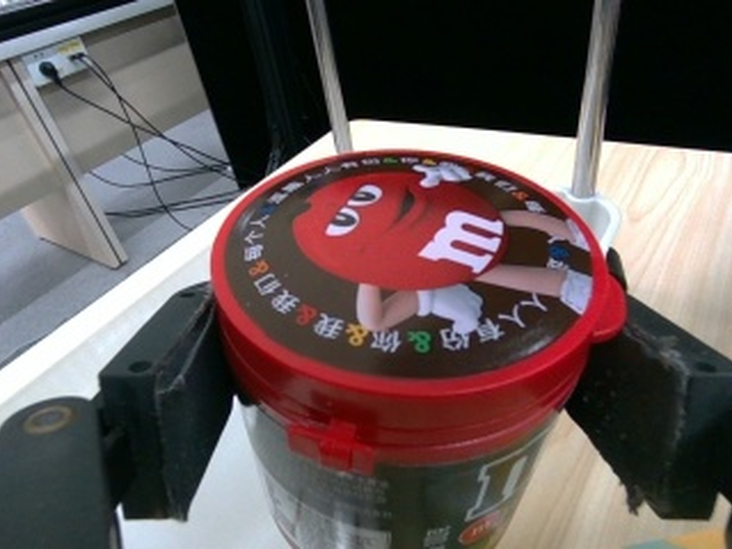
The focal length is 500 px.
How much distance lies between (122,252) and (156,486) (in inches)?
69.83

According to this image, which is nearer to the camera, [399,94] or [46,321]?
[399,94]

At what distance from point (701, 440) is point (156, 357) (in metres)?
0.077

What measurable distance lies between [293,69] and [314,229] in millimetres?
1324

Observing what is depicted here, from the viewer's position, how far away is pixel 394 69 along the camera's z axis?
97.2 cm

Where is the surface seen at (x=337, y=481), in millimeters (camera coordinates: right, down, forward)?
(-4, 30, 73)

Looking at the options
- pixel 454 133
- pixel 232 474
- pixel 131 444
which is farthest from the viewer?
pixel 454 133

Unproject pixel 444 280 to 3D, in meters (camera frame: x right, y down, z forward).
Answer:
(0.012, 0.001, 0.075)

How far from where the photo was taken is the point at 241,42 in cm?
124.7

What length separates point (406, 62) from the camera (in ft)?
3.119

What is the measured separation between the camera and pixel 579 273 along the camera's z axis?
0.078m

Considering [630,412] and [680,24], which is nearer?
[630,412]

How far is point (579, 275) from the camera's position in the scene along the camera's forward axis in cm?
7.8

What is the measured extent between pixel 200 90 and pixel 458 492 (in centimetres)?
186.2

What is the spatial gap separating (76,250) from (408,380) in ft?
6.492

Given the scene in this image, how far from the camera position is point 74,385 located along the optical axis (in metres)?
0.251

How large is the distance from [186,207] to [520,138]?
1.635 m

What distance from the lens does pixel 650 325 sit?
79mm

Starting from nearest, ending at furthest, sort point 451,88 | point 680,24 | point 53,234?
point 680,24 → point 451,88 → point 53,234

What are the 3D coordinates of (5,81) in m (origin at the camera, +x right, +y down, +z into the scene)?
(-0.922, -0.495, 1.239)

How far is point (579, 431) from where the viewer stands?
249 mm

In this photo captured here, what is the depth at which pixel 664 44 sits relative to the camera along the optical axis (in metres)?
0.726

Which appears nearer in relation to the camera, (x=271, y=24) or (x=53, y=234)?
(x=271, y=24)
